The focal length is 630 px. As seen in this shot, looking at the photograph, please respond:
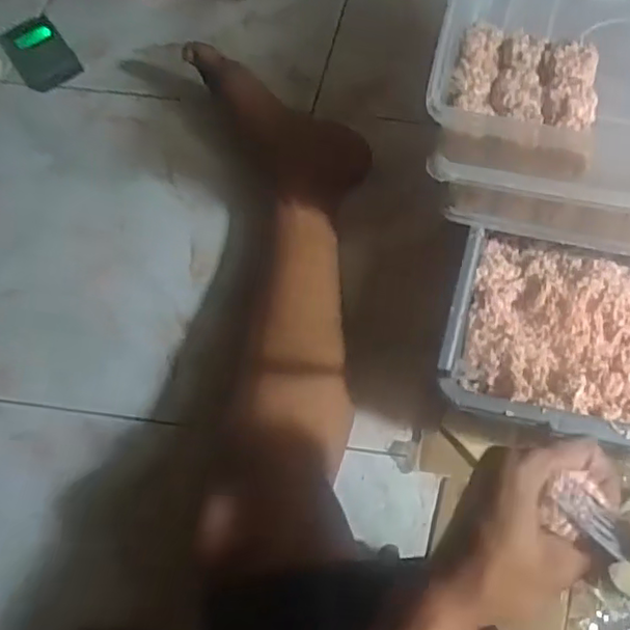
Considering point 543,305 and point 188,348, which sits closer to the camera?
point 543,305

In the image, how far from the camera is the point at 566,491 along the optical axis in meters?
0.306

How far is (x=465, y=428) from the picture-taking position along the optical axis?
580 millimetres

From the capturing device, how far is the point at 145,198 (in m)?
0.804

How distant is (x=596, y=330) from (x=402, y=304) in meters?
0.254

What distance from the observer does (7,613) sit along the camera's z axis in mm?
638

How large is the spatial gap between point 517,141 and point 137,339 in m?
0.459

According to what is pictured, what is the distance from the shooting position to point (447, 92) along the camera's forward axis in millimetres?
471

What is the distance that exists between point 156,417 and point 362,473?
229 mm

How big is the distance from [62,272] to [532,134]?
555 millimetres

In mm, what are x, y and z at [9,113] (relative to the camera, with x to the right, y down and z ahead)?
(-354, -248, 926)

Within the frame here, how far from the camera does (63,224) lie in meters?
0.817

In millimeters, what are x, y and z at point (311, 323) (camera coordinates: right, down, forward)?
(6, 9, 615)

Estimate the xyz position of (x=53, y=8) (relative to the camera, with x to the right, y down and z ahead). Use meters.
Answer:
(-0.314, -0.396, 0.958)

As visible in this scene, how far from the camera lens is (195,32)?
97.5 cm

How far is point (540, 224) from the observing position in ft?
1.696

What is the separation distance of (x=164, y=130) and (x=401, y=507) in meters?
0.525

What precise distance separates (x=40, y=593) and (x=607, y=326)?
22.14 inches

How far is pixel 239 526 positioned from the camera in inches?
18.53
